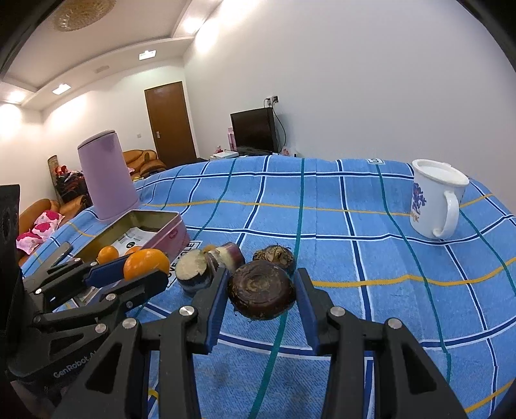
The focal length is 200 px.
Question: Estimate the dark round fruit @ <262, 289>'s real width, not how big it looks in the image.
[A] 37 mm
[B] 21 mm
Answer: A

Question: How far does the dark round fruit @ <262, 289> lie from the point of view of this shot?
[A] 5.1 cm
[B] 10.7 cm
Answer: B

